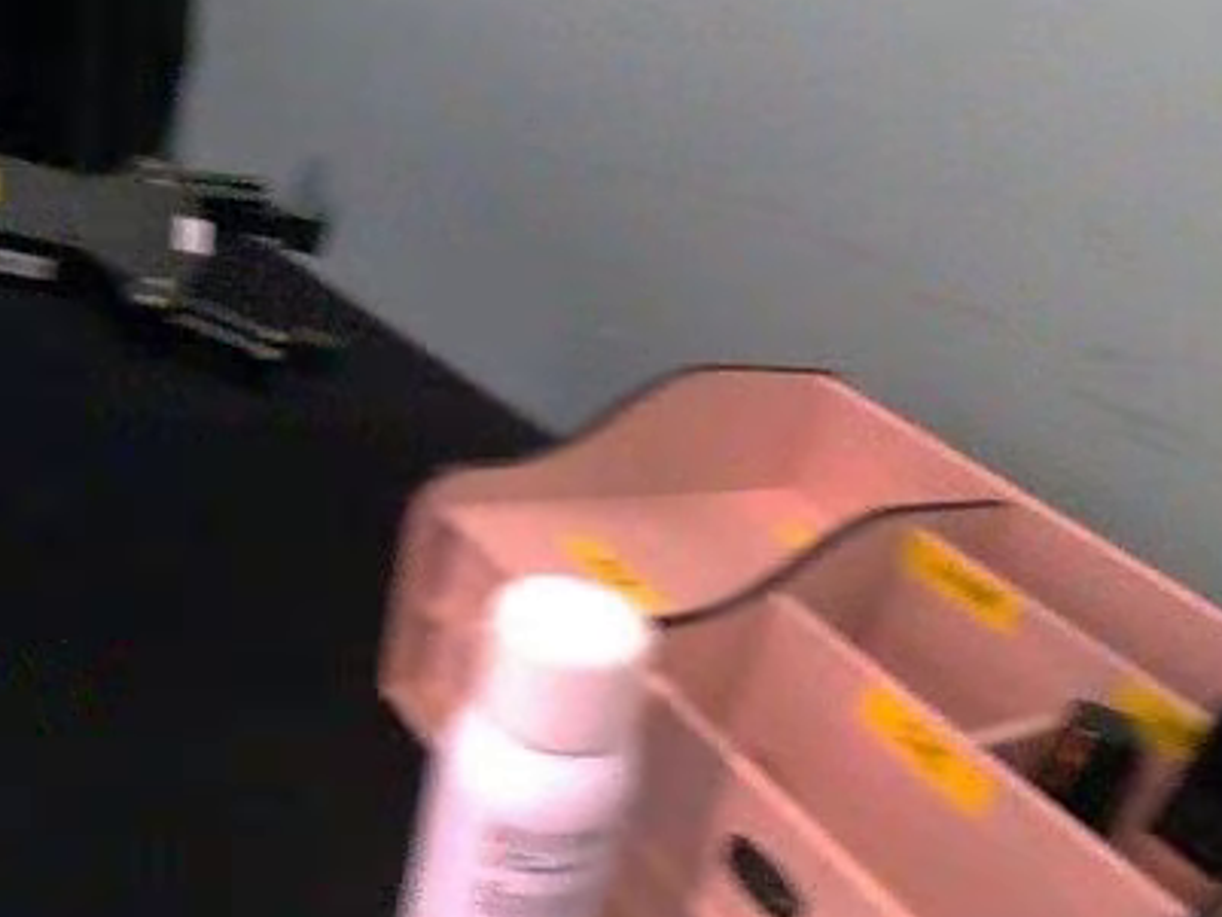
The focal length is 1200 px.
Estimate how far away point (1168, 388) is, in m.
0.488
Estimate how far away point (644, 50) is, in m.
0.648
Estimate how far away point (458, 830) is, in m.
0.261
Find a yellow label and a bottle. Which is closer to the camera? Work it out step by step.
Yellow label: pixel (946, 766), depth ~ 33.9 cm
Bottle: pixel (531, 775), depth ~ 25.3 cm
Comparison: 25.3 < 33.9
Closer to the camera: bottle
